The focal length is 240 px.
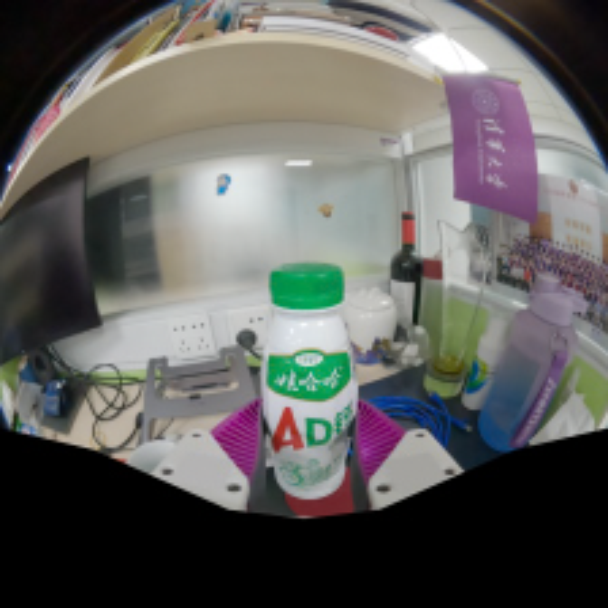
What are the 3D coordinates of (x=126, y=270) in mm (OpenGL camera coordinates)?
(-358, 65, -368)

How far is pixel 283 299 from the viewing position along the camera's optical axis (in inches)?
3.84

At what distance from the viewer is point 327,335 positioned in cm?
10.0

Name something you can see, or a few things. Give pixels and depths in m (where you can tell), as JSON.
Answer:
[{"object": "dark wine bottle", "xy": [408, 272], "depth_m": 0.426}, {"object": "white plastic bottle", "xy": [308, 381], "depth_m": 0.097}, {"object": "green cup", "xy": [457, 332], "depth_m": 0.326}, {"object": "lavender bottle", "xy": [525, 367]}, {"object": "dark monitor", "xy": [42, 259]}]

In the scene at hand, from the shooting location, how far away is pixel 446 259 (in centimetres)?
31.4

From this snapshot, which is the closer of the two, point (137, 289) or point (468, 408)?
point (468, 408)

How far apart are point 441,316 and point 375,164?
13.70 inches

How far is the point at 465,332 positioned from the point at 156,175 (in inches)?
24.27

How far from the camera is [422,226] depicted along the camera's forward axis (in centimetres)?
46.3

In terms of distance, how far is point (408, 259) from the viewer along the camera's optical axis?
42.5 cm

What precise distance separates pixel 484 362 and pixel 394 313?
0.19 metres

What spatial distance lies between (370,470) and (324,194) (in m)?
0.46

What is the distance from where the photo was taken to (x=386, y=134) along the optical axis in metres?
0.40

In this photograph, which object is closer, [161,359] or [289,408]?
[289,408]

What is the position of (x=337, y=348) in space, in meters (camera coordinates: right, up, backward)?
(0.014, -0.020, -0.102)

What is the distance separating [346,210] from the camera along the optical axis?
0.46 metres

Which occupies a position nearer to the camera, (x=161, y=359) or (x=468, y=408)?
(x=468, y=408)

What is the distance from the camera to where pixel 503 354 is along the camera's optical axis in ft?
0.72
